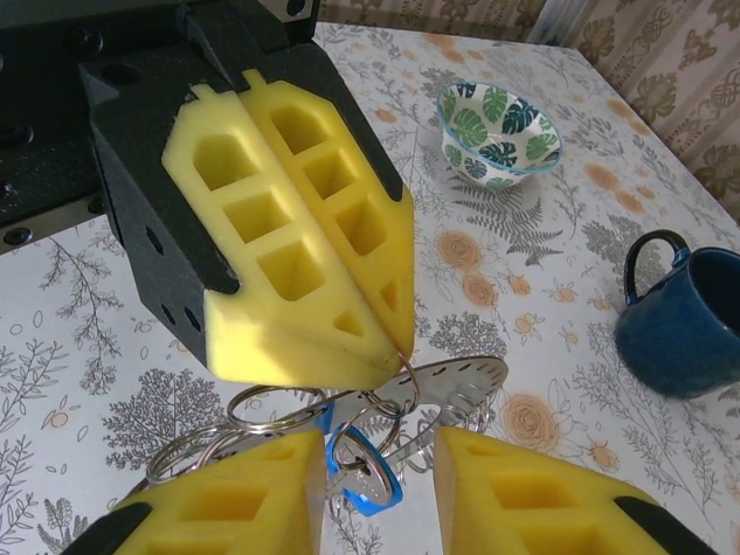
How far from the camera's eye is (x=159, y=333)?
0.28 m

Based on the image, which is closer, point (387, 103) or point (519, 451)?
point (519, 451)

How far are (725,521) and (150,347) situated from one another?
1.270 ft

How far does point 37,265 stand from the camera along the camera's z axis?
283 mm

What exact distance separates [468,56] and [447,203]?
0.29 m

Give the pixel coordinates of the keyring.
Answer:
(409, 368)

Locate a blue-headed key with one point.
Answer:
[374,484]

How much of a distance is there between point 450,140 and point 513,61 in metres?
0.32

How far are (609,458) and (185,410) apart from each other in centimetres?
27.4

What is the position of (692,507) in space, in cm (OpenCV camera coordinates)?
(21.5, 15.3, 29.8)

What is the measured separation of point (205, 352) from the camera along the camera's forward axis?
3.69 inches

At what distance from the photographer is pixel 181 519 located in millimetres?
61

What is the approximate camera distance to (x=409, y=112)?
0.48 metres

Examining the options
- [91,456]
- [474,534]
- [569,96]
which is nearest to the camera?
[474,534]

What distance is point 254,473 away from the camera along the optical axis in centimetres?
7.2

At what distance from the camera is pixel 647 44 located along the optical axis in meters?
0.61

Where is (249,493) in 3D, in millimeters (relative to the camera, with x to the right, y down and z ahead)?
(-19, 34, 71)

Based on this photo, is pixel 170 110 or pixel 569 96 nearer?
pixel 170 110

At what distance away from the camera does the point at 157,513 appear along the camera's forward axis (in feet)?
0.20

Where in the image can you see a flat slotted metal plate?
[471, 380]
